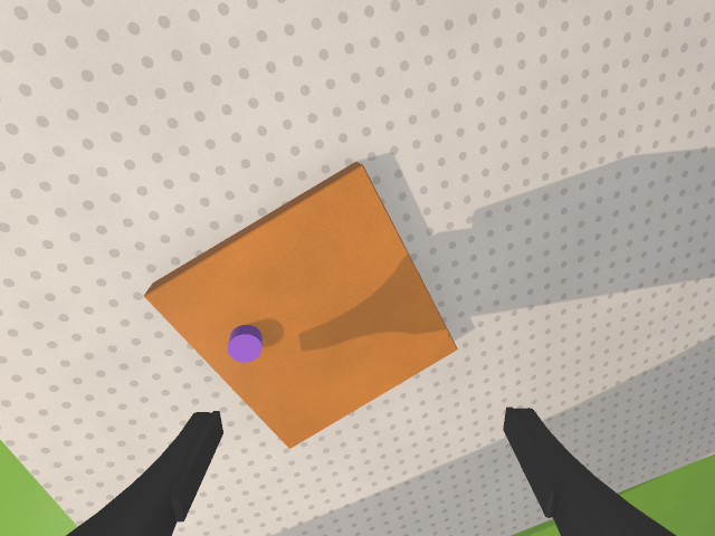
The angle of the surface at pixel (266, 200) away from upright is 90 deg.
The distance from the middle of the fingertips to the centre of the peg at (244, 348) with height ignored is 4 cm.
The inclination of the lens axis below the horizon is 65 deg.
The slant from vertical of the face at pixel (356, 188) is 90 deg.
